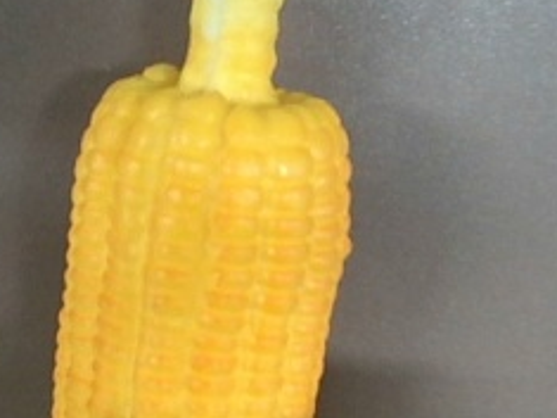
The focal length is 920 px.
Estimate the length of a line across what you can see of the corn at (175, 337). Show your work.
True size ≈ 4.6 cm
Endpoints: (59, 325), (323, 354)
Size in pixels = √((323 − 59)² + (354 − 325)²) = 266 px
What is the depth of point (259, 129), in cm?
14.6
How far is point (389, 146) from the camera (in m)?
0.18
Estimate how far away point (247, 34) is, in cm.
15.2
